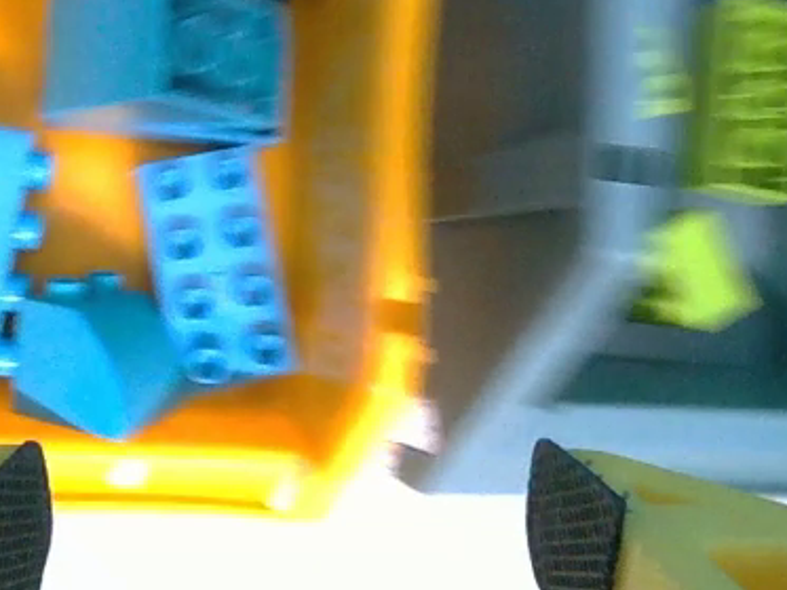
How far forward, along the gripper's axis, is the yellow-orange bin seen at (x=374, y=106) from the tips of the jaws?
A) 6.8 inches
B) 2.5 inches
C) 4.1 inches

C) 4.1 inches

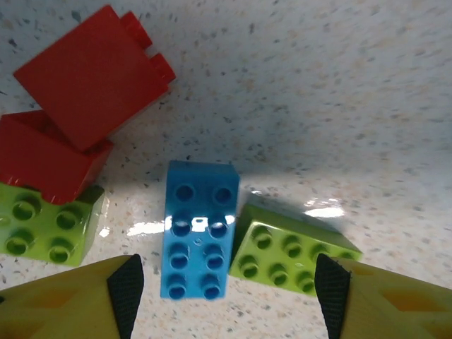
How far forward, along the gripper's axis, is the lime green brick seen at (x=293, y=247) from the tips of the jaws?
A) 3.6 inches
B) 0.8 inches
C) 1.3 inches
D) 2.2 inches

C) 1.3 inches

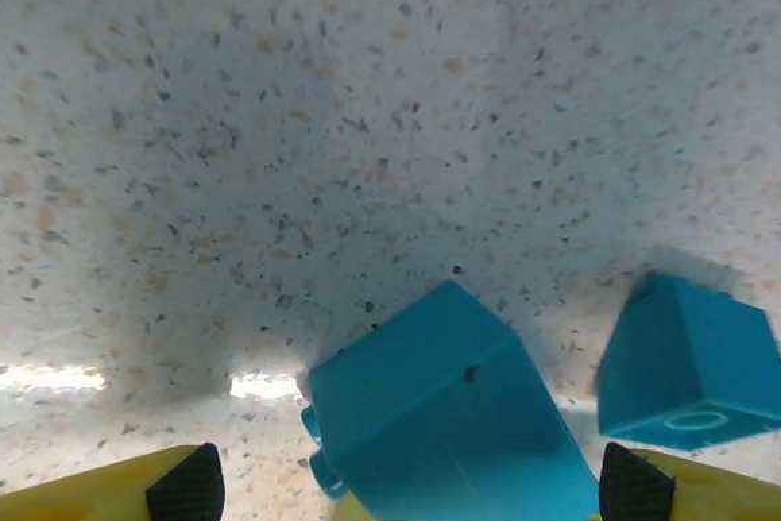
How far forward, along the gripper's axis, is the smaller blue lego from the tips of the jaws?

0.9 inches.

